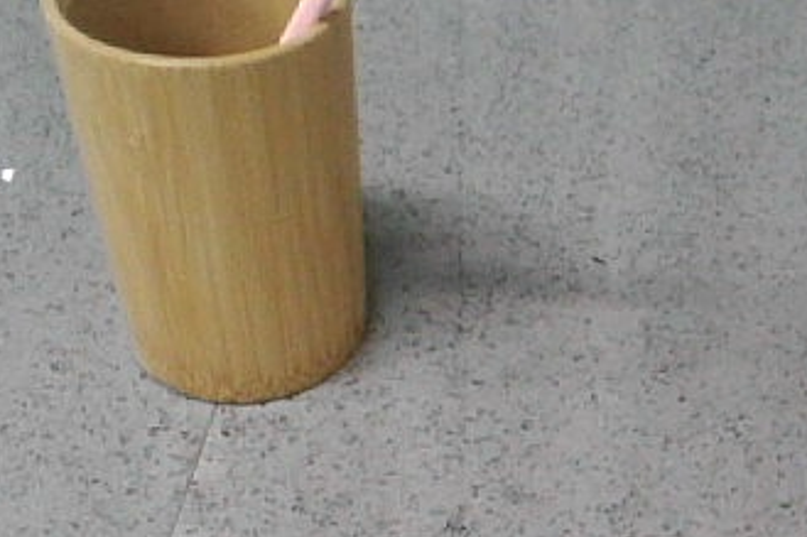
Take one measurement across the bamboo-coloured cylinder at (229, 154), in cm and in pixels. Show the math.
Real size ≈ 7.7 cm
Edges: (92, 188), (356, 123)
Size in pixels = √((356 - 92)² + (188 - 123)²) = 272 px
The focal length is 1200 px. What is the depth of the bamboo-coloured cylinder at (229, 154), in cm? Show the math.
Depth = focal length × real size / size in pixels = 1200 × 7.7 / 272 = 34.0 cm
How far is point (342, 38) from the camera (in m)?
0.334
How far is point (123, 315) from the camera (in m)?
0.426
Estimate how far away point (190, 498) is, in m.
0.374
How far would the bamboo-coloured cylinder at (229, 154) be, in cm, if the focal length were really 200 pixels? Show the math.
Depth = focal length × real size / size in pixels = 200 × 7.7 / 272 = 5.7 cm
